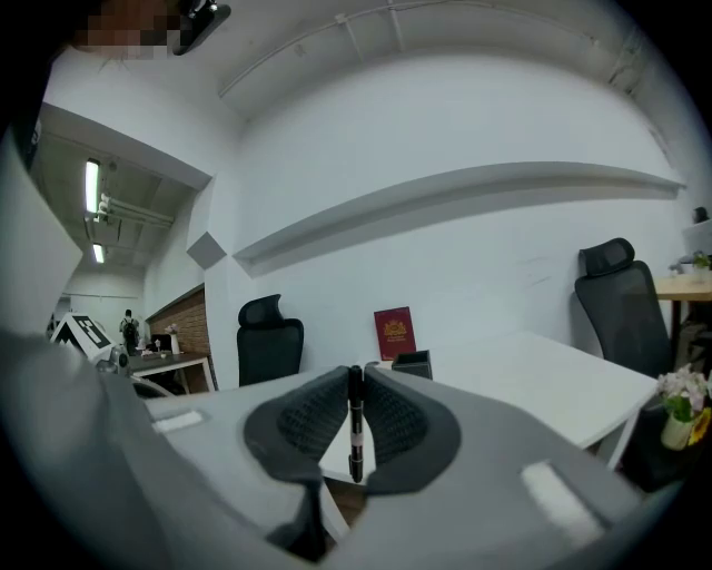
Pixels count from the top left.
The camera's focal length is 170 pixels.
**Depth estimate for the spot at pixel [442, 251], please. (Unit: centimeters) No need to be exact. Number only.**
70

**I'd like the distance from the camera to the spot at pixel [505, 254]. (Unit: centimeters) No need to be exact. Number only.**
60

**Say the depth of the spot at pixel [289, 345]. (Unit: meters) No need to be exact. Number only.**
0.74

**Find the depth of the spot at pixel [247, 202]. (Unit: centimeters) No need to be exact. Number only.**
94

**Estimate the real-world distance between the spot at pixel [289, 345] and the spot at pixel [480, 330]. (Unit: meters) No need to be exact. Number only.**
0.87

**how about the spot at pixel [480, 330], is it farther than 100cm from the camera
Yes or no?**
no

